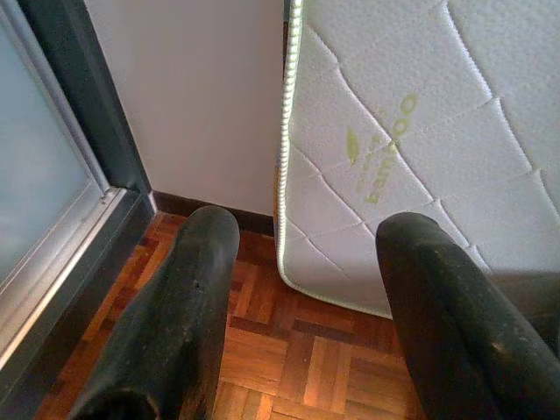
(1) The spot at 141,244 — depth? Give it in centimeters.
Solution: 83.4 centimeters
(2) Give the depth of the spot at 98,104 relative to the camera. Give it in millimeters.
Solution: 596 millimeters
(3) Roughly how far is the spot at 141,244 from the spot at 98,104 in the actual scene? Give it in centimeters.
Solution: 35.0 centimeters
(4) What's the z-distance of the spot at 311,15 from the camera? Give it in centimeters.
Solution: 29.1 centimeters
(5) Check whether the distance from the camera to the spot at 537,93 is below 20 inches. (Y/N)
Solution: Y
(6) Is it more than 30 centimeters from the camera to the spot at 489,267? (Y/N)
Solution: Y
